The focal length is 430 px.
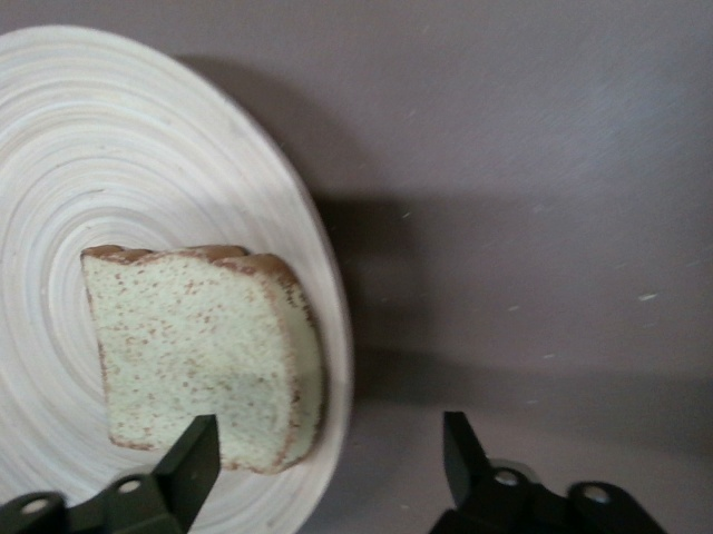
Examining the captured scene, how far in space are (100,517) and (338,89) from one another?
18.8cm

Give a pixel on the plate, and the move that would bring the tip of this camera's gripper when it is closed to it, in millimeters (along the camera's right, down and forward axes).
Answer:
[134,157], offset (-106, -118, 58)

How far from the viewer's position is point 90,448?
27.8 centimetres

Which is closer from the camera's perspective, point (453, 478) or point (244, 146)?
point (453, 478)

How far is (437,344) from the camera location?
0.217 metres

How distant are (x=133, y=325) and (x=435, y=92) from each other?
0.193 m

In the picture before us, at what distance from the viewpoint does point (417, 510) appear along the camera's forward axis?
0.238 metres

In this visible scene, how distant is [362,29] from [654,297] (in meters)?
0.177

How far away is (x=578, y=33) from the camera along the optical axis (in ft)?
0.571

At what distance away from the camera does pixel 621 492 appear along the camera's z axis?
3.91 inches

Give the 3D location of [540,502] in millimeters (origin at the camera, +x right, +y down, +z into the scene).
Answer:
(44, 57, 103)

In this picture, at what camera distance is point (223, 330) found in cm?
19.9

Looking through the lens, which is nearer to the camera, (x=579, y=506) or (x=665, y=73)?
(x=579, y=506)

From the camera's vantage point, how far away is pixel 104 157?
22.8 centimetres

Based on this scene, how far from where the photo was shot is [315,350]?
190 mm

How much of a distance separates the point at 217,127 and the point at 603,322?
7.51 inches

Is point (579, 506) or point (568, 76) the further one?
point (568, 76)

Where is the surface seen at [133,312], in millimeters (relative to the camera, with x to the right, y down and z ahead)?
(-119, 23, 227)

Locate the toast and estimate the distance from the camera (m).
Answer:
[202, 355], 0.209 m
